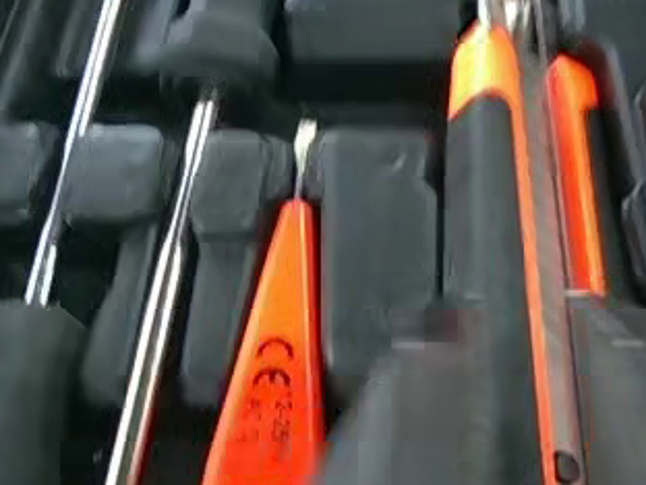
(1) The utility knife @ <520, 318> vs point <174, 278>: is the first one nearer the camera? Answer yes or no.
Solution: Yes
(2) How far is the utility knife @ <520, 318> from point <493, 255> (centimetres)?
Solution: Close to 1.1cm.
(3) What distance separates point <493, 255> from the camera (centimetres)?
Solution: Point <493, 255> sits about 11.1cm away.
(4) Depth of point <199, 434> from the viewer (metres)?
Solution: Roughly 0.138m from the viewpoint.
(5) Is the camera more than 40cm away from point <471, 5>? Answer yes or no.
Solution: No
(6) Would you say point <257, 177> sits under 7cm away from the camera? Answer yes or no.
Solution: No
